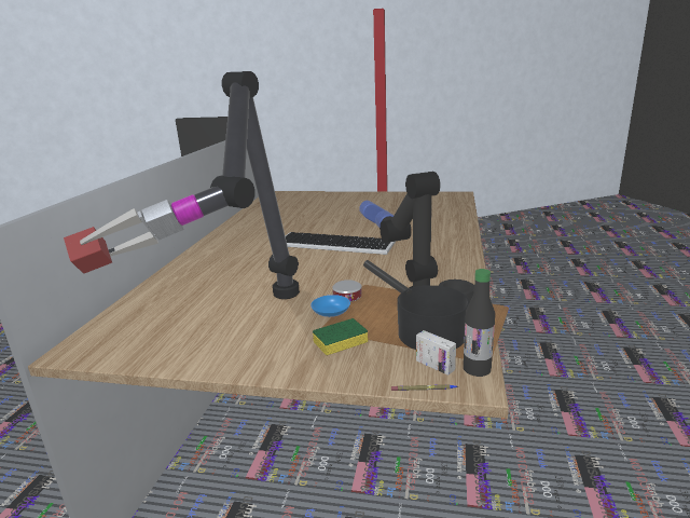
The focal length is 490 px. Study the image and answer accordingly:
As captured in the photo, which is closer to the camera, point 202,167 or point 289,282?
point 289,282

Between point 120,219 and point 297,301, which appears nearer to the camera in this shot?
point 120,219

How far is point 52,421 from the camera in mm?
1257

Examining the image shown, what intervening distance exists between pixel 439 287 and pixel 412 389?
1.068 ft

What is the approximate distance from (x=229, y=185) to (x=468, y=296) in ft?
2.32

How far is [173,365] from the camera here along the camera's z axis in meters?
1.15

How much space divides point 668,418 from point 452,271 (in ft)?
3.68

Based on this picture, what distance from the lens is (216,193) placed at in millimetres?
956

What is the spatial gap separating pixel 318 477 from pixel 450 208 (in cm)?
124.4

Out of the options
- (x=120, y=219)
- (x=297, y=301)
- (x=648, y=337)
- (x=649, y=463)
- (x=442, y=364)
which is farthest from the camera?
(x=648, y=337)

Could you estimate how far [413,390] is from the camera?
101.9cm

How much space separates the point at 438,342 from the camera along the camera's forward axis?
1.06 m

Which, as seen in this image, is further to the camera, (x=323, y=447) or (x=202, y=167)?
(x=202, y=167)

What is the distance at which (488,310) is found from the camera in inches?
39.47

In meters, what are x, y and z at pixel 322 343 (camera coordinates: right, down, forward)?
(-0.052, 0.199, 1.157)

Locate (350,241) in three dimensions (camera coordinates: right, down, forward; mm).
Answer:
(22, -66, 1837)

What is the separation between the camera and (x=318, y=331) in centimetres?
119.4

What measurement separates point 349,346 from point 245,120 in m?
0.57

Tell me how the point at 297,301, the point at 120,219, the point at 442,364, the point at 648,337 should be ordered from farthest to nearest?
the point at 648,337 → the point at 297,301 → the point at 442,364 → the point at 120,219

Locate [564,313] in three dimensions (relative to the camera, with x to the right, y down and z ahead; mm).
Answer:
(1200, 298, 2696)

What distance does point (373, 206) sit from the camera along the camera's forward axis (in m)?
1.47

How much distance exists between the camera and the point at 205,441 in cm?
190.3

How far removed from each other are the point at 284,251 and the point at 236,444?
2.970 feet
